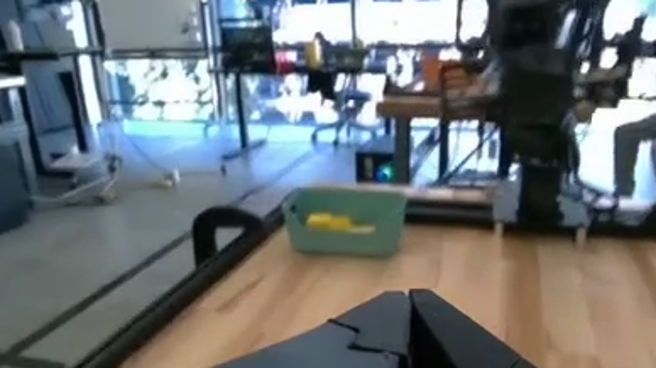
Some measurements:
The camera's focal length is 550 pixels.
Say the depth of point (232, 98). 4.99 metres
What is the distance between the camera and point (224, 304)? 0.58 metres
Report the depth value at point (60, 294). 2.58 metres
For this image, determine the depth of point (198, 299). 0.59 metres
What's the depth to point (215, 122)? 5.08 metres
Which has the larger distance to the camera, point (185, 86) or point (550, 341)? point (185, 86)
Can you measure point (224, 304) to point (185, 86)? 4.66 metres
